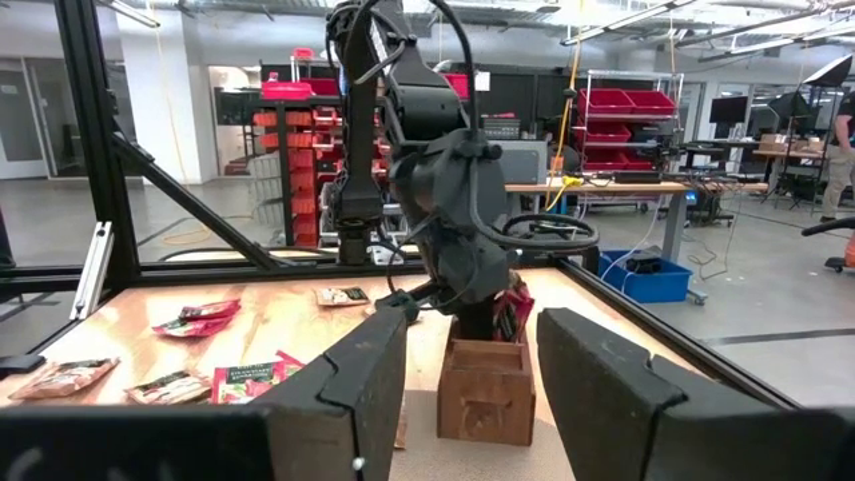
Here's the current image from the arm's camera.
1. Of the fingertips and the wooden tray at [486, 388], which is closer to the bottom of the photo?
the wooden tray at [486, 388]
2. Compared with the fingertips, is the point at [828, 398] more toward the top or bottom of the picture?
bottom
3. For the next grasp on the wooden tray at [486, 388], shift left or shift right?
right
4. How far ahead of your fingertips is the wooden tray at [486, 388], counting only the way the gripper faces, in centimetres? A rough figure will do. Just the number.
20
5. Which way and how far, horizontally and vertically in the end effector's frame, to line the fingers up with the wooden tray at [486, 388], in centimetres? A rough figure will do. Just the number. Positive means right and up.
[4, -18]
